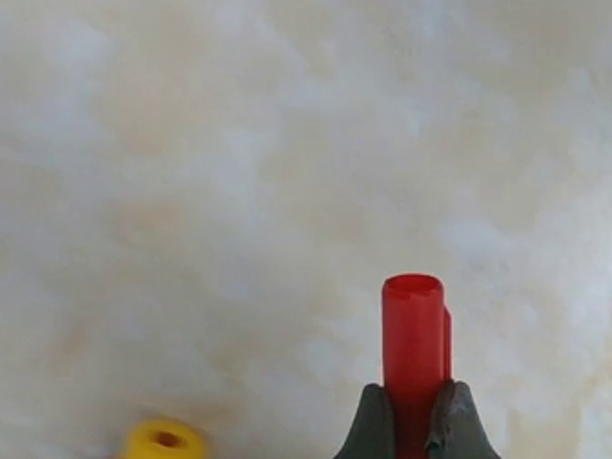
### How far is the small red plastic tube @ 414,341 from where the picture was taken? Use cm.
13.4 centimeters.

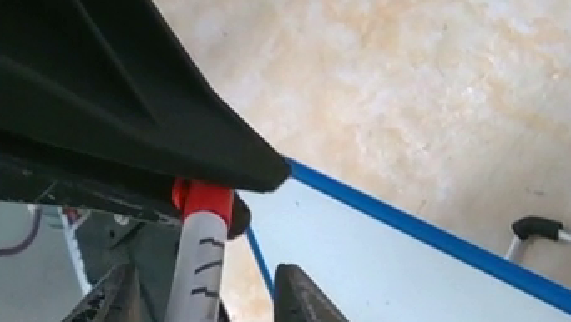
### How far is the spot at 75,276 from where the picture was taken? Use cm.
63.3 centimeters.

